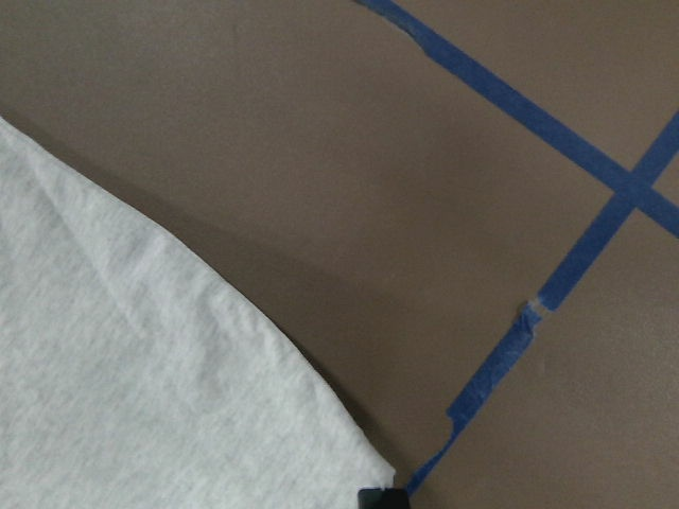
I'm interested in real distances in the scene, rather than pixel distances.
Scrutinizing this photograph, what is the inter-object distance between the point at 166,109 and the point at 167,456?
149 mm

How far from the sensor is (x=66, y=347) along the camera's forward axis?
212 mm

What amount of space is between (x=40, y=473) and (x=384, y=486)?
14.8cm

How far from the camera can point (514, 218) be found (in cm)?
20.3

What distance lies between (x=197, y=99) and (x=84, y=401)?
13.9cm

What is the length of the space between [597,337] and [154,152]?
202 mm

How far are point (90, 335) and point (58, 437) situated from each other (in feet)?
0.151

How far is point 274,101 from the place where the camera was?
0.211 metres

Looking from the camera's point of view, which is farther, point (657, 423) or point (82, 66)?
point (82, 66)

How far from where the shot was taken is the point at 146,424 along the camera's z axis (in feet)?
0.685

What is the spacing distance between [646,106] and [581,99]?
0.026m

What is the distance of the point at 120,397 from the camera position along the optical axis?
0.210 m

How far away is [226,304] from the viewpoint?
207mm

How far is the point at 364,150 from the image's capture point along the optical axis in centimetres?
20.8

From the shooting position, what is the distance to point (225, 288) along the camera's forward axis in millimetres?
207

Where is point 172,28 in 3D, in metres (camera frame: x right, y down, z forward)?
(-0.074, -0.099, 0.215)

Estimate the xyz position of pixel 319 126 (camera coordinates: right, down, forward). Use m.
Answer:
(-0.009, -0.054, 0.209)

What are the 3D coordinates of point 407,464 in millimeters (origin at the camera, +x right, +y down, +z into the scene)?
(28, 88, 202)

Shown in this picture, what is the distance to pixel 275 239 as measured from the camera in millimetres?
209
